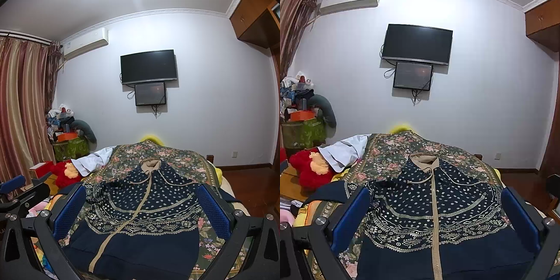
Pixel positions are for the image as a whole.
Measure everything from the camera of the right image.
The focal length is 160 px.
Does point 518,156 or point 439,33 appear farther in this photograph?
point 518,156

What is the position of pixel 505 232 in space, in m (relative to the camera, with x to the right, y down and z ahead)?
(0.224, 0.250, 0.322)

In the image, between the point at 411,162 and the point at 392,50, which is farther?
the point at 392,50

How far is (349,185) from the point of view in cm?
55.1

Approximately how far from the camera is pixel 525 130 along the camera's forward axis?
187.7 centimetres

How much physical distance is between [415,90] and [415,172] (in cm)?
124.4

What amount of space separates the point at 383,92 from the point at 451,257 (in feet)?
5.64

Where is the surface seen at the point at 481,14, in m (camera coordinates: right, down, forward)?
(0.744, -1.625, 1.432)

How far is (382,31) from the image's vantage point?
58.69 inches

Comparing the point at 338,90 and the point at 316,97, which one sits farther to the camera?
the point at 338,90

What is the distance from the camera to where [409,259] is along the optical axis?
10.54 inches

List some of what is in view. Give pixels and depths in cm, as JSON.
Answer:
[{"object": "navy hooded jacket", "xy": [435, 221], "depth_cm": 41.5}, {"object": "TV", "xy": [416, 44], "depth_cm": 150.2}, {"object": "red plush toy", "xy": [309, 167], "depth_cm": 60.5}]

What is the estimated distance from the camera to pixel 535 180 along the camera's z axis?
1834mm

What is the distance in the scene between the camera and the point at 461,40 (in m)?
1.55

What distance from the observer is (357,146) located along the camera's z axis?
3.124 ft

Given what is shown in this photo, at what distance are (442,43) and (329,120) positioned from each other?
5.109 ft

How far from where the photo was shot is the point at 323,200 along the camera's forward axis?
1.397 ft

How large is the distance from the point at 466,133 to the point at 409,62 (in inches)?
42.69
